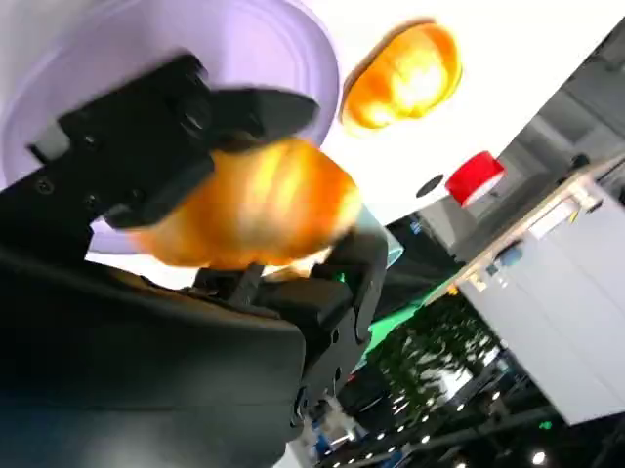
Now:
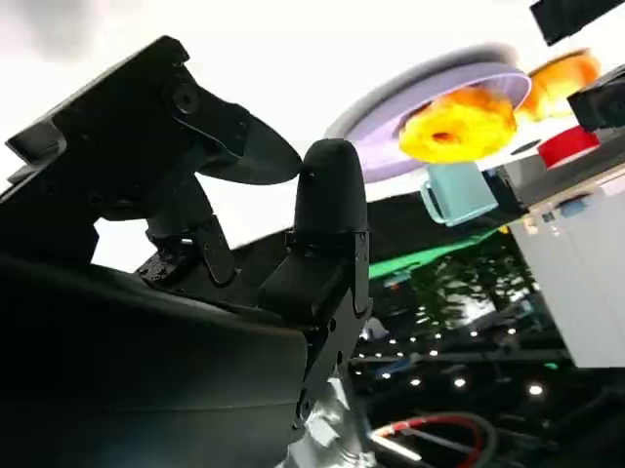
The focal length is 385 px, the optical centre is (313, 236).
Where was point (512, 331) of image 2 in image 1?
[496, 395]
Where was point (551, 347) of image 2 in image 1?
[537, 405]
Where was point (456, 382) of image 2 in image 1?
[458, 467]
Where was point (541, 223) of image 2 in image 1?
[487, 277]
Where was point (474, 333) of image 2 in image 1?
[460, 407]
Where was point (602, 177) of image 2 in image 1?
[527, 219]
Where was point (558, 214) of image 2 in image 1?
[500, 266]
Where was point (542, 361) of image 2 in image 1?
[535, 422]
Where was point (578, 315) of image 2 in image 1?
[553, 365]
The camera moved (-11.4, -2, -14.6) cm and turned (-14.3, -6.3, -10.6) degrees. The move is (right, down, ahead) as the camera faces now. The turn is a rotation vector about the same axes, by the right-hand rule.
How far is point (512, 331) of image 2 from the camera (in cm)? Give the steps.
Same point in image 1: (496, 395)
Lens distortion: small
With the camera's turn undone = (496, 395) rotated by (14.3, 6.3, 10.6) degrees = (510, 330)
Parallax in x = 510 - 512 = -2 px, too small to triangulate
Estimated depth ≈ 441.8 cm
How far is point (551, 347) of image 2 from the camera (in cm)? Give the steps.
Same point in image 1: (537, 405)
Lens distortion: small
With the camera's turn undone = (537, 405) rotated by (14.3, 6.3, 10.6) degrees = (548, 347)
Parallax in x = 548 - 551 = -3 px, too small to triangulate
Estimated depth ≈ 416.5 cm
